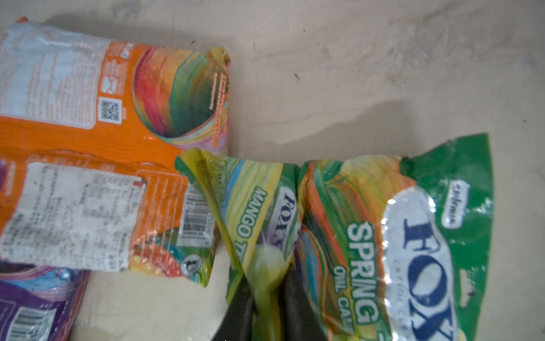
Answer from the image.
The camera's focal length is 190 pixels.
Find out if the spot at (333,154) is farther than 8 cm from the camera Yes
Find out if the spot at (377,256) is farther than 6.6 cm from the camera Yes
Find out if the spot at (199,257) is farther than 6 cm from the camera Yes
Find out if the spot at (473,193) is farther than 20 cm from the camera No
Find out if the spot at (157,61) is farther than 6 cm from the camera Yes
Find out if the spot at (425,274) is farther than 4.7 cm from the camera Yes
